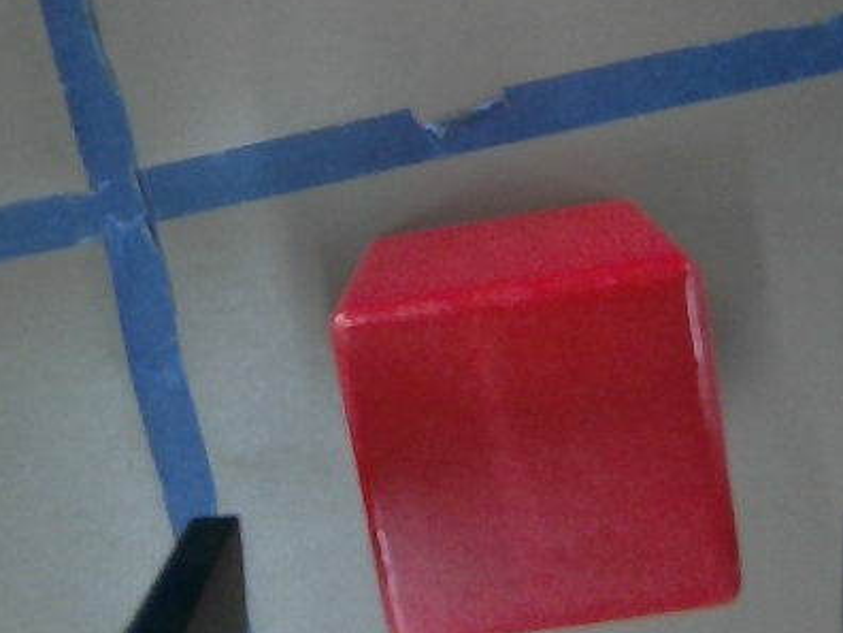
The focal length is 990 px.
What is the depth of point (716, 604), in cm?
13.3
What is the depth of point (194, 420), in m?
0.18
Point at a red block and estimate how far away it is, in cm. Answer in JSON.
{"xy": [529, 361], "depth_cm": 12.9}
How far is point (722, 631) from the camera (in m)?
0.19
